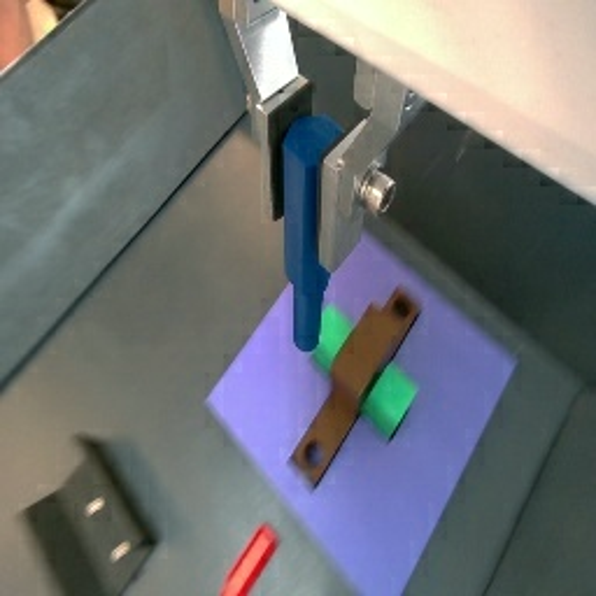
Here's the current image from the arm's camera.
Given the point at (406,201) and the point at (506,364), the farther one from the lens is the point at (406,201).
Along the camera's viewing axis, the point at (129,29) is 50.3cm out.
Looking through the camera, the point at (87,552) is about 39.4cm away.
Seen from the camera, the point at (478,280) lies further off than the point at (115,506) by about 7.2cm.
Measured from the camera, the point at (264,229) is 51.5cm away.
